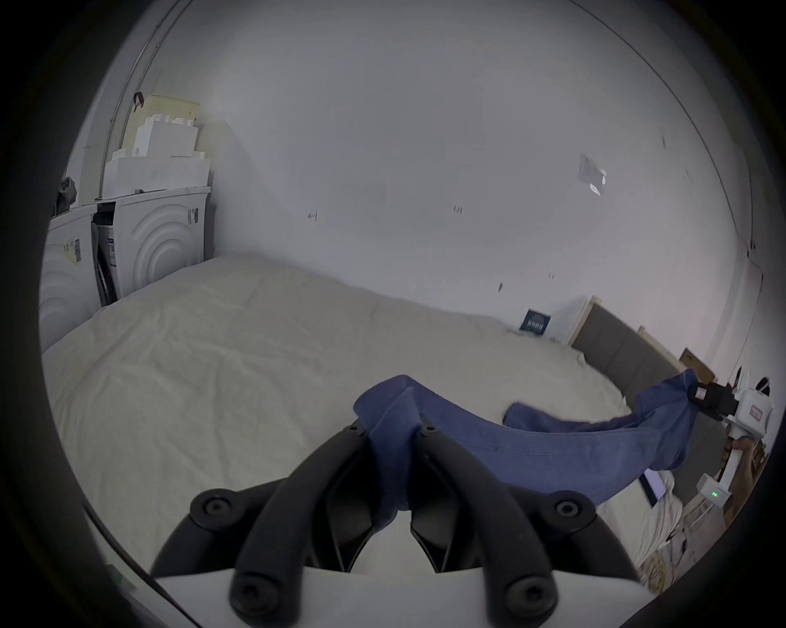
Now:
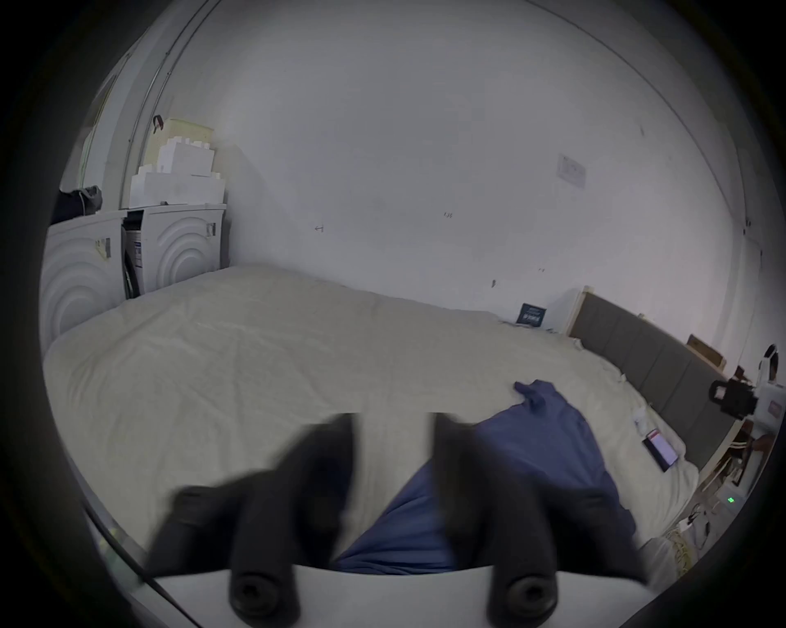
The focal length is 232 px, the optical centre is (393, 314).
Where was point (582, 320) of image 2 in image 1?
[586, 333]
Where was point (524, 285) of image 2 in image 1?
[530, 290]
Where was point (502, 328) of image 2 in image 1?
[506, 338]
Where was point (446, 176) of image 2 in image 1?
[459, 166]
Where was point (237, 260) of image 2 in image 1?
[222, 249]
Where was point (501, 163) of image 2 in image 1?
[521, 158]
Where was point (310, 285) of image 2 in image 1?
[301, 283]
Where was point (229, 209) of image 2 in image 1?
[214, 191]
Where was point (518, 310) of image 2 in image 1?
[523, 316]
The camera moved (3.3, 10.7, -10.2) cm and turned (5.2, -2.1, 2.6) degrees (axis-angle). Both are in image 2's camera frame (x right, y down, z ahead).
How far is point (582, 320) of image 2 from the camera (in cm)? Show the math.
In image 1: (586, 333)
Lens distortion: too large to triangulate
Depth by eye ≈ 106.1 cm
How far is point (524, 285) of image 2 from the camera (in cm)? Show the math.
In image 1: (530, 290)
Lens distortion: too large to triangulate
Depth by eye ≈ 119.0 cm
